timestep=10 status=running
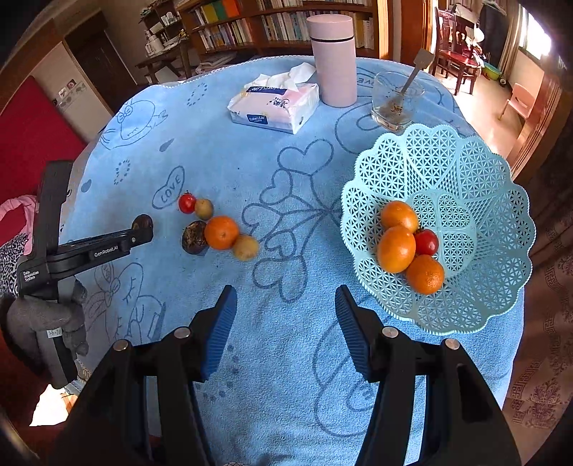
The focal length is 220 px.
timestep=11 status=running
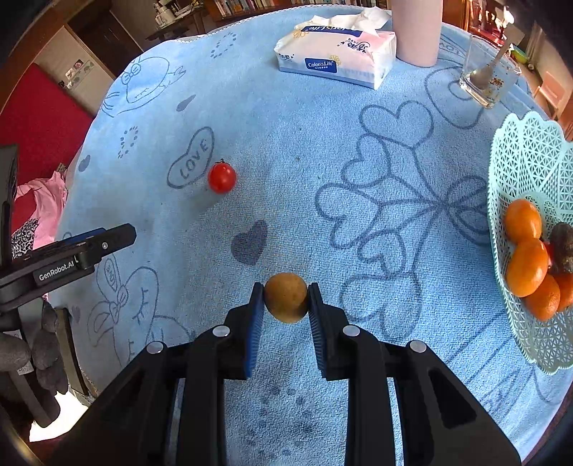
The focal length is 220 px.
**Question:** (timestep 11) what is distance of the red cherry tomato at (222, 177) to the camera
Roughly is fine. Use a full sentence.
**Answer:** The camera sees the red cherry tomato at (222, 177) at a depth of 0.18 meters.

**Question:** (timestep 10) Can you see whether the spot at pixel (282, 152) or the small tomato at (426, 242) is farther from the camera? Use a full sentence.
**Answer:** Measured from the camera, the farther of the spot at pixel (282, 152) and the small tomato at (426, 242) is the spot at pixel (282, 152).

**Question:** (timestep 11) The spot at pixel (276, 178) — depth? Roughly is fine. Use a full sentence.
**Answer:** The camera is separated from the spot at pixel (276, 178) by 0.18 meters.

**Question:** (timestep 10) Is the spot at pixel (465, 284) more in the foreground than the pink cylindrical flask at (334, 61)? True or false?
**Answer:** True.

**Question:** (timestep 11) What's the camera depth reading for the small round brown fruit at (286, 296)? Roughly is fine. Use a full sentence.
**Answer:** The depth of the small round brown fruit at (286, 296) is 0.10 meters.

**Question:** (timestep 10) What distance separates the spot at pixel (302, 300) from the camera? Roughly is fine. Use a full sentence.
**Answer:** The distance between the lens and the spot at pixel (302, 300) is 0.21 meters.

